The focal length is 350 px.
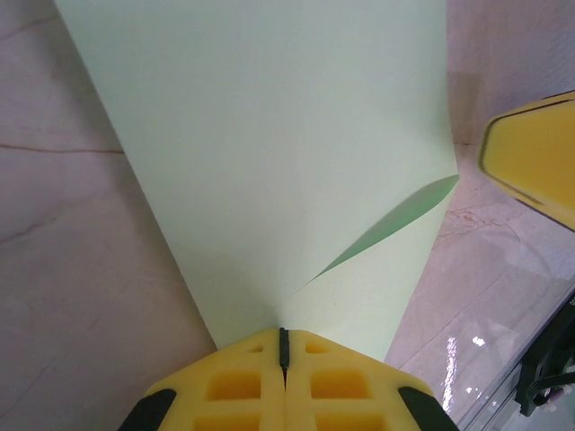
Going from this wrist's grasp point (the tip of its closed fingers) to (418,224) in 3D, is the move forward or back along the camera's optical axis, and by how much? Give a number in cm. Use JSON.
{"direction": "forward", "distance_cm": 2.7}

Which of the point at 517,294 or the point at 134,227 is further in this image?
the point at 517,294

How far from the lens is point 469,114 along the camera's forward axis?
0.120 meters

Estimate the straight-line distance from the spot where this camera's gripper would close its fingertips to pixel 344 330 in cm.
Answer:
2.7

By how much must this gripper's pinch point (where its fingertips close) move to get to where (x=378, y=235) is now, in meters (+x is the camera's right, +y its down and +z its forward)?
(0.029, -0.029, 0.016)

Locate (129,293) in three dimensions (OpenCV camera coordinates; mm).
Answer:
(-29, 14, 66)

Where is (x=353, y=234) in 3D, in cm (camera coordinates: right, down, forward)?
(2.0, 0.5, 10.1)

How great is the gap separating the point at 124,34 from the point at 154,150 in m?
0.018

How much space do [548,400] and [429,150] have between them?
0.318m

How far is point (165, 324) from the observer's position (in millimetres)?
73

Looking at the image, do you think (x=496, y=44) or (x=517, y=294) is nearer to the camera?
(x=496, y=44)

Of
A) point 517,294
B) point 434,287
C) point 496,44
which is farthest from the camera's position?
point 517,294

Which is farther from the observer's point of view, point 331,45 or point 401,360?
point 401,360

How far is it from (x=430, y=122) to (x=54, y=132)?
0.324 feet

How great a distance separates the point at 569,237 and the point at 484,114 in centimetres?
18.2

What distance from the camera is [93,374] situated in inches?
2.61

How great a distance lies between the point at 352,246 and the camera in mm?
102

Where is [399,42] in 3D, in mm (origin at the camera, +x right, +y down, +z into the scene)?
(30, -45, 90)

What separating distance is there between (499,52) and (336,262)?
0.095 m

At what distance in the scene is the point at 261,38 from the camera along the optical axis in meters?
0.067

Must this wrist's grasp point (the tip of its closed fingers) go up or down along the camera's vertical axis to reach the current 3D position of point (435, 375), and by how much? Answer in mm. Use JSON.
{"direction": "down", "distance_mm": 42}

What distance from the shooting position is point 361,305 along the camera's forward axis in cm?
11.3

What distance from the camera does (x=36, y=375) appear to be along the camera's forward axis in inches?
2.37

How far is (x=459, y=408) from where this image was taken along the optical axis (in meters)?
0.206

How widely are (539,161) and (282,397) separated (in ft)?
0.270

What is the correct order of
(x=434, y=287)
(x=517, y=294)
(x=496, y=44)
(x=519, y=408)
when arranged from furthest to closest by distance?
(x=519, y=408), (x=517, y=294), (x=434, y=287), (x=496, y=44)

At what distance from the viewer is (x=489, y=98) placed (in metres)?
0.125
